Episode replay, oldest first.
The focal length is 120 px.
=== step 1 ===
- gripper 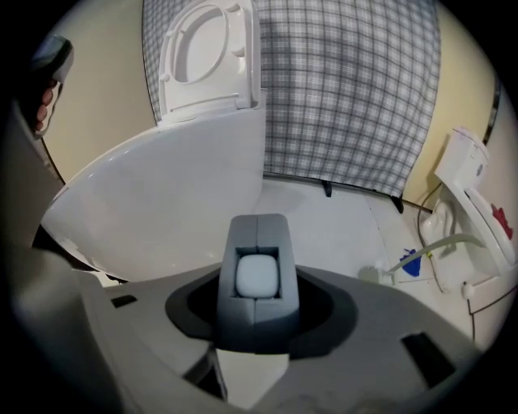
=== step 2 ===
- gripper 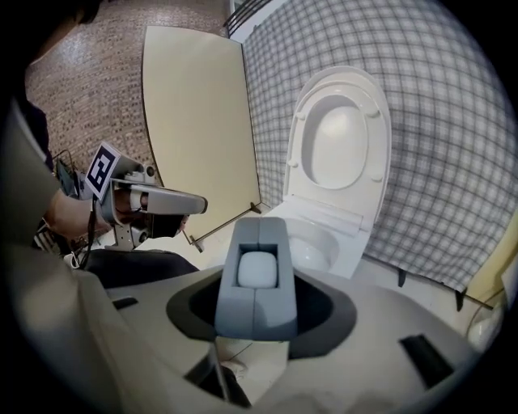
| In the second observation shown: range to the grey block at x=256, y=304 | 6 cm. |
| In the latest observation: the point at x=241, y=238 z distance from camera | 9 cm. |
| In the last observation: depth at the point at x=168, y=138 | 66 cm. |
